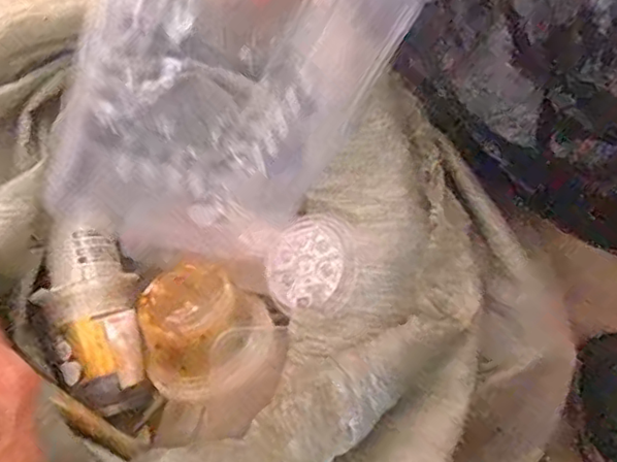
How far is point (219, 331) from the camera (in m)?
0.489
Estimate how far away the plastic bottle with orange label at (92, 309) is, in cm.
54.5
